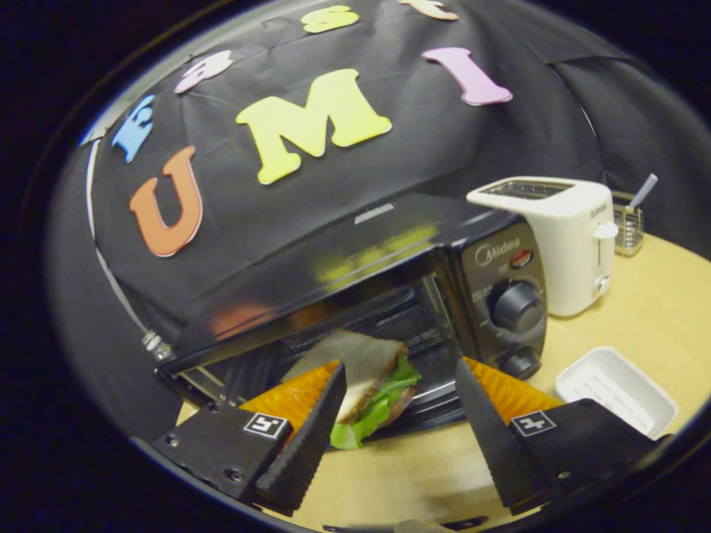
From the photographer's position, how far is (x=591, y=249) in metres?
0.144

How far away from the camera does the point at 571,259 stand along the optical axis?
0.170 meters

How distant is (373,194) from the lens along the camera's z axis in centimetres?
52.7

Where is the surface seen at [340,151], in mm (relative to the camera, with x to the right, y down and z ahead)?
(-46, -309, 504)

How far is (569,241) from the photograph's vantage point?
0.536 feet

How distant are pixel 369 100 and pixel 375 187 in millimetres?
276

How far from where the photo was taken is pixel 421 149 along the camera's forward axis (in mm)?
486

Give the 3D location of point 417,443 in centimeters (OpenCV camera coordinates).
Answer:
(5.7, 22.0, 18.2)

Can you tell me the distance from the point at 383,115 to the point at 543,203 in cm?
46.3

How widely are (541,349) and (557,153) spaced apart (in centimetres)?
70.6

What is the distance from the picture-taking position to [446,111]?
1.456ft

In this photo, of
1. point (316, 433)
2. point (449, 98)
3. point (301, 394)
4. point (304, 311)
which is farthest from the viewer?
point (449, 98)

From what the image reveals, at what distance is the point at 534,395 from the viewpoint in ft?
0.231

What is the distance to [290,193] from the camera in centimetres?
53.5

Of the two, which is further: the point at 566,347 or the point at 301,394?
the point at 566,347

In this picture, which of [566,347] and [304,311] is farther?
[566,347]

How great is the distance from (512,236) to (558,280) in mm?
162

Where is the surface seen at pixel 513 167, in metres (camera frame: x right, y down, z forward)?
(0.406, -0.308, 0.476)

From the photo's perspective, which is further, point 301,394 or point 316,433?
point 301,394

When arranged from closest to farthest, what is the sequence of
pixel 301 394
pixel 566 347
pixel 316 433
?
1. pixel 316 433
2. pixel 301 394
3. pixel 566 347

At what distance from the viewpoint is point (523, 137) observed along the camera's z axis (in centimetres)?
44.0

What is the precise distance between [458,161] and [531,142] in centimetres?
26.7

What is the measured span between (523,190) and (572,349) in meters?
0.249
